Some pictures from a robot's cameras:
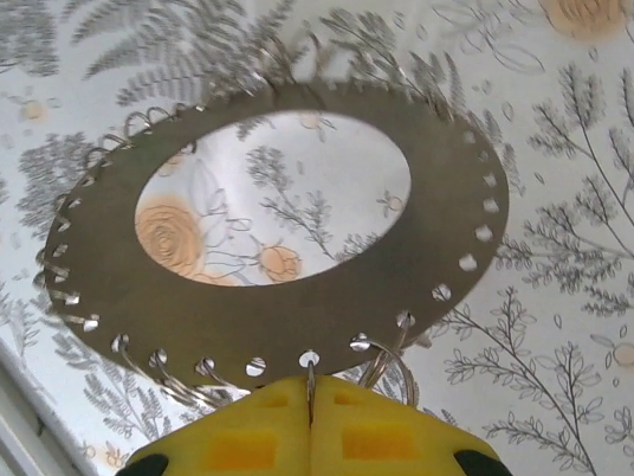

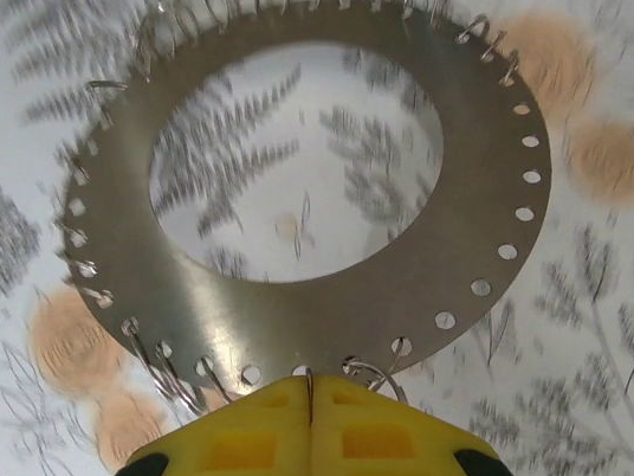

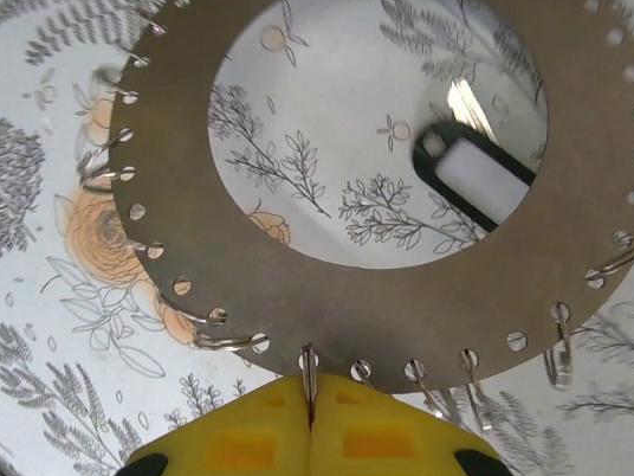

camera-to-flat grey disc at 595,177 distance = 5 in
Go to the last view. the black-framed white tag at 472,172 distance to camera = 6 in
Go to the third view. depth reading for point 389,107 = 6 in
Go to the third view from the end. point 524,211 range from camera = 7 in
